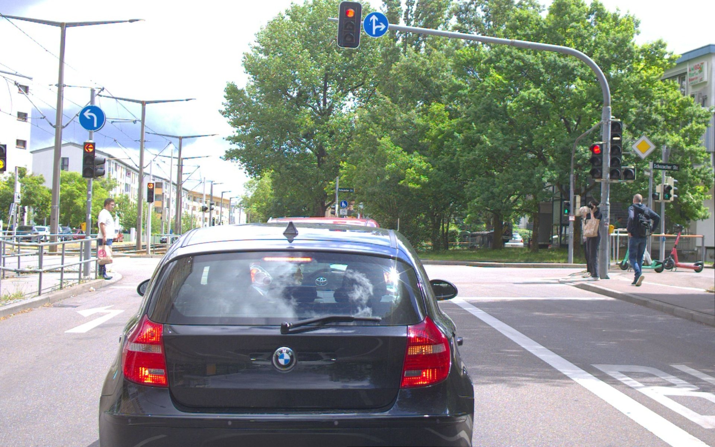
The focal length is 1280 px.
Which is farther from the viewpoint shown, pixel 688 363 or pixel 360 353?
pixel 688 363

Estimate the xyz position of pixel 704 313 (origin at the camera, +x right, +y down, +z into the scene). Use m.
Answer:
(5.17, 1.39, 18.92)

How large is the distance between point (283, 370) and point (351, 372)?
0.98ft

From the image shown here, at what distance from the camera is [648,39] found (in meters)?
55.5

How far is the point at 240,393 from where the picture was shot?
17.4ft

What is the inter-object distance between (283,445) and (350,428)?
29 centimetres

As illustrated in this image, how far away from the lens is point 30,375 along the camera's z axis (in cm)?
1149

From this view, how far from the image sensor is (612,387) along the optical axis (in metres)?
11.2

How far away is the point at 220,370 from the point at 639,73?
53991 millimetres

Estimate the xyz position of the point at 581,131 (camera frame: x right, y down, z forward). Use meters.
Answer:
(10.53, -4.04, 59.33)

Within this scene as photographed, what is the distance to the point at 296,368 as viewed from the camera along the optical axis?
5285 mm

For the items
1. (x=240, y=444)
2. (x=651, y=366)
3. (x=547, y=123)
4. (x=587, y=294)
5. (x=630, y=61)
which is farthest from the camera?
(x=547, y=123)

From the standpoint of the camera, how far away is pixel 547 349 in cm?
1446

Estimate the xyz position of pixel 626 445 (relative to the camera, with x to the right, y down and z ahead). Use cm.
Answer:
(182, 150, 855)

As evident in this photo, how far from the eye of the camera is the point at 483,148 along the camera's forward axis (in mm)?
62285

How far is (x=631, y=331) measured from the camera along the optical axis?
1685 cm

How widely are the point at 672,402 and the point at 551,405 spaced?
43.3 inches

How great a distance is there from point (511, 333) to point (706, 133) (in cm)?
4320

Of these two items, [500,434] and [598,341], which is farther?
[598,341]

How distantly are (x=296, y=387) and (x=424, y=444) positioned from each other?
577mm

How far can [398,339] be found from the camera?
5.40 metres

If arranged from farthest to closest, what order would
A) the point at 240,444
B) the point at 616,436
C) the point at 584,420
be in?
the point at 584,420, the point at 616,436, the point at 240,444

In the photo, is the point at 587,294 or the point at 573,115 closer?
the point at 587,294
